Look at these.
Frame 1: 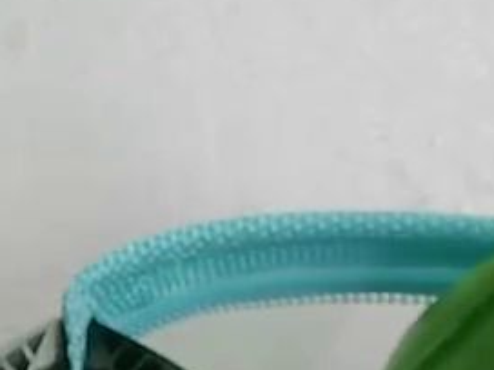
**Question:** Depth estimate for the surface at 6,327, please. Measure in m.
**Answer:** About 0.319 m.

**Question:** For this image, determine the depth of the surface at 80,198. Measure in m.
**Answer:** About 0.334 m.

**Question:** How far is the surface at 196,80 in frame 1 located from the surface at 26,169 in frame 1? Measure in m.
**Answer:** About 0.083 m.

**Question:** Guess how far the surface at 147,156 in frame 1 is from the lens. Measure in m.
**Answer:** About 0.335 m.

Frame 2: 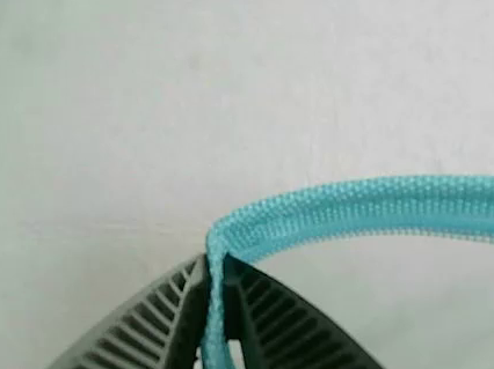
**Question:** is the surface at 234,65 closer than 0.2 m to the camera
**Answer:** No.

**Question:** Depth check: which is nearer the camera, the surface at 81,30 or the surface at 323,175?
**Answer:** The surface at 323,175.

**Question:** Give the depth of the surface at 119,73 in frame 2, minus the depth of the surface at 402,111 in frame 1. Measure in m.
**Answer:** 0.072 m.

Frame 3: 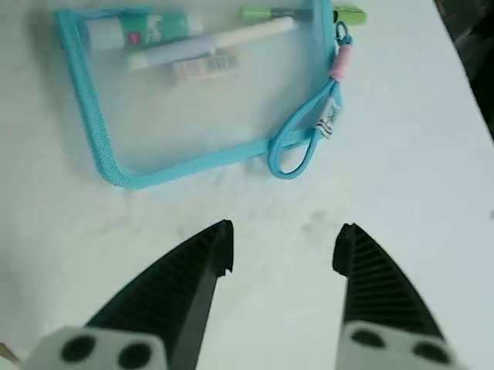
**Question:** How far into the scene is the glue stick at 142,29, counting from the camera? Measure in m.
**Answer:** About 0.268 m.

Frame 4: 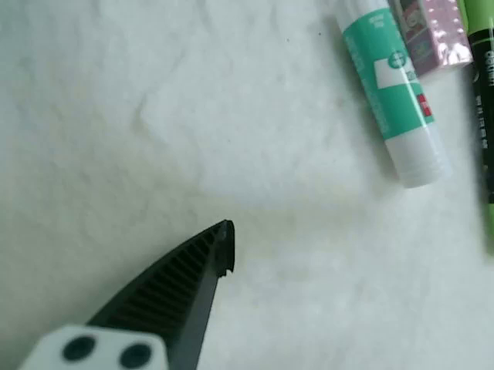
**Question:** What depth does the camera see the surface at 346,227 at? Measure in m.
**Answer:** About 0.154 m.

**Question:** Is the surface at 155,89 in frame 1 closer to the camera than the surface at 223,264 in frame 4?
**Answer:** No.

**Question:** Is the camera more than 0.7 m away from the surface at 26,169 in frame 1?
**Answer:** No.

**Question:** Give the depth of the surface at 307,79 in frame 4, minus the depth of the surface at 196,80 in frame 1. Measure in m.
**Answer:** -0.186 m.

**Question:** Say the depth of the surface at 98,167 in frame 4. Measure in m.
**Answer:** About 0.138 m.

